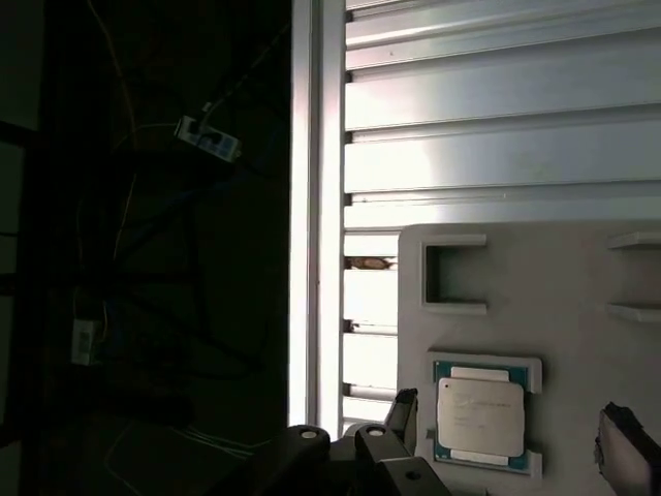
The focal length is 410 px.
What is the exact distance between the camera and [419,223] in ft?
0.77

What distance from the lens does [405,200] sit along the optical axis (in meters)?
0.24

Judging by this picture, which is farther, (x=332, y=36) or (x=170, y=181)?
(x=170, y=181)

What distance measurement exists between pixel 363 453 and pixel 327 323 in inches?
5.31

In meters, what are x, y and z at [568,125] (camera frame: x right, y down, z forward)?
(0.124, -0.067, 0.210)

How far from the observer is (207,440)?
1.12 m

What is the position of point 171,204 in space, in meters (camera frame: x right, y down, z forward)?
(-0.466, -0.154, 1.214)

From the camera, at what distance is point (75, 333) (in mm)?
1342

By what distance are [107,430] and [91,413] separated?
0.09m

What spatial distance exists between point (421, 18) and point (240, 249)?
0.93 metres

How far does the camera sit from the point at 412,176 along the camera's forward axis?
0.782ft

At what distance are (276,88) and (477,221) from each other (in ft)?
3.25

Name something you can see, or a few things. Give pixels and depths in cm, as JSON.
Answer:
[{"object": "chip", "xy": [477, 415], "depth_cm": 21.4}]

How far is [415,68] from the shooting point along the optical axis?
0.783 feet

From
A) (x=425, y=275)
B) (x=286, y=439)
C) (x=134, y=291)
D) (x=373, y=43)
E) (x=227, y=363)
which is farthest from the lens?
(x=134, y=291)

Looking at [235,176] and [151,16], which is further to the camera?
[151,16]

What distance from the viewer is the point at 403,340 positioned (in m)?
0.23

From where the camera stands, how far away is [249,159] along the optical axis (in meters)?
1.12
